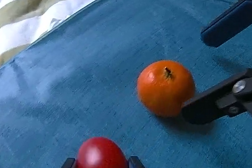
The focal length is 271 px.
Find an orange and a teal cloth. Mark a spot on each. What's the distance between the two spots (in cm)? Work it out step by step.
Orange: pixel (163, 86), depth ≈ 16.7 cm
Teal cloth: pixel (71, 88), depth ≈ 20.3 cm
Offset across the image ≈ 6.2 cm
Depth offset = 20.3 − 16.7 = 3.6 cm
Distance = √(offset across the image² + depth offset²) = √(6.2² + 3.6²) = 7.2 cm
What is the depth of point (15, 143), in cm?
18.4
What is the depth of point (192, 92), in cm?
17.5
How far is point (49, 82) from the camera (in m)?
0.207
